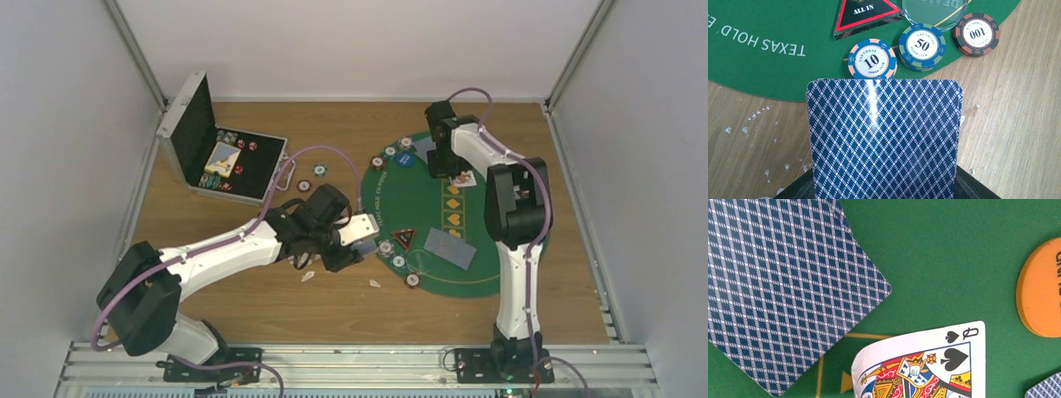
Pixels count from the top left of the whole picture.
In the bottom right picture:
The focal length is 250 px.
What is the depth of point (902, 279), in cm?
10.3
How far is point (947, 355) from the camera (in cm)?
11.4
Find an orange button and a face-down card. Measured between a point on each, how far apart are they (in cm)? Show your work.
Orange button: at (1042, 295), depth: about 11.9 cm
Face-down card: at (763, 273), depth: about 8.6 cm
Offset across the image: about 12.2 cm
Depth offset = 11.9 - 8.6 = 3.3 cm
Distance = sqrt(offset across the image^2 + depth offset^2) = sqrt(12.2^2 + 3.3^2) = 12.6 cm
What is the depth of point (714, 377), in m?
0.093
